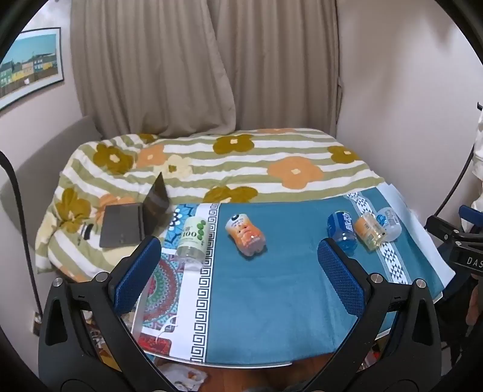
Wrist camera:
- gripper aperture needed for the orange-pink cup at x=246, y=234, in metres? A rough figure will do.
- Approximately 0.06 metres.
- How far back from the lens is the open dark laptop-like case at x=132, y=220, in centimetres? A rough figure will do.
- That's 73 centimetres.
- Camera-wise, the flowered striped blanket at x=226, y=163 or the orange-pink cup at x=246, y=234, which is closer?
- The orange-pink cup is closer.
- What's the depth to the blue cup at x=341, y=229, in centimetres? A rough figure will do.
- About 36 centimetres.
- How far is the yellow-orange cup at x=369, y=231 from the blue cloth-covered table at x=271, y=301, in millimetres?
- Around 277 millimetres.
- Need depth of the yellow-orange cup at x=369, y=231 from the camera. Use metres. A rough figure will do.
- Roughly 0.35 metres from the viewpoint.
